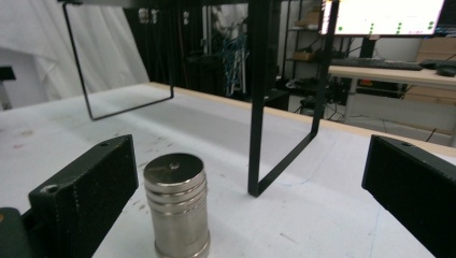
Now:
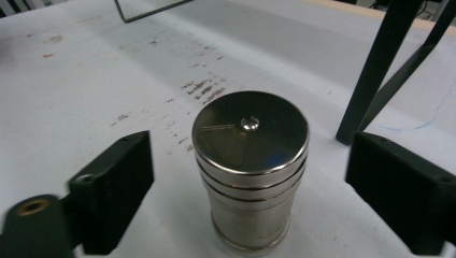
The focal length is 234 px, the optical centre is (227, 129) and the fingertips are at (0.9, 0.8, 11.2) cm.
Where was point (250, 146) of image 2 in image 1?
[173, 174]
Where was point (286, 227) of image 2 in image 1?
[206, 244]
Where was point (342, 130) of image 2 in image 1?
[250, 185]
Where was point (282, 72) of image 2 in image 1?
[215, 153]
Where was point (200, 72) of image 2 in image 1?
[153, 155]
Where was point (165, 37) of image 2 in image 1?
[126, 130]
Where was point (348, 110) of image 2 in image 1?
[250, 170]
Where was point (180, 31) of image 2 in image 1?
[139, 127]
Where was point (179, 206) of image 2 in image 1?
[130, 247]
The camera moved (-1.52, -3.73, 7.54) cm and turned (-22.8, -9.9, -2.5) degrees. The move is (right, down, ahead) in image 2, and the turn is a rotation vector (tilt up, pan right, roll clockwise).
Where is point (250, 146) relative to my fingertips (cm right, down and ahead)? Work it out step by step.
Same point in image 1: (173, 174)
Lens distortion: small
Without the rotation = (173, 174) rotated by (22.8, 9.9, 2.5) degrees = (215, 78)
Shift in y = 78 - 146 = -68 px
Pixels from centre = 78 - 129 = -51 px
Depth = (focal length * move down - pixels from centre * move ahead) / shift = (234 * (-3.73) - (-51) * 7.54) / (-68) = (-872.82 - (-384.54)) / (-68) = -488.28 / (-68) = 7.2 cm
Right of the camera = (x - centre x) * depth / focal length = (250 - 227) * 7.2 / 234 = 0.7 cm
Down from the camera = (y - centre y) * depth / focal length = (146 - 129) * 7.2 / 234 = 0.5 cm
From the fingertips = (right, down, depth) - fingertips = (0.7, 0.5, 7.2) - (0.9, 0.8, 11.2) = (-0.2, -0.3, -4.0) cm
If I closed now, would that point be between the fingertips? maybe
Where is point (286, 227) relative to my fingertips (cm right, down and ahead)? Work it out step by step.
Same point in image 1: (206, 244)
Lens distortion: small
Without the rotation = (206, 244) rotated by (22.8, 9.9, 2.5) degrees = (245, 142)
Shift in y = 142 - 227 = -85 px
Pixels from centre = 142 - 129 = 13 px
Depth = (focal length * move down - pixels from centre * move ahead) / shift = (234 * (-3.73) - 13 * 7.54) / (-85) = (-872.82 - 98.02) / (-85) = -970.84 / (-85) = 11.4 cm
Right of the camera = (x - centre x) * depth / focal length = (286 - 227) * 11.4 / 234 = 2.9 cm
Down from the camera = (y - centre y) * depth / focal length = (227 - 129) * 11.4 / 234 = 4.8 cm
From the fingertips = (right, down, depth) - fingertips = (2.9, 4.8, 11.4) - (0.9, 0.8, 11.2) = (2.0, 4.0, 0.2) cm
If I closed now, would that point be between the fingertips? no
